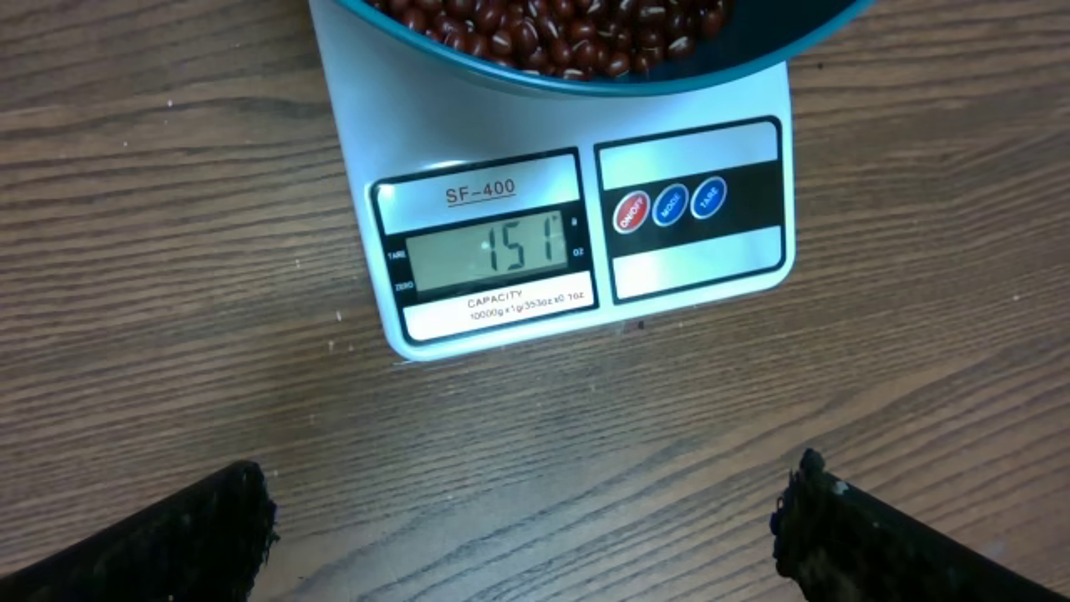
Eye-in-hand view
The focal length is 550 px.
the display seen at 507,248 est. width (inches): 0.7
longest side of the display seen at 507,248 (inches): 2.0
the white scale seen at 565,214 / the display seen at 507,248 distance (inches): 0.9
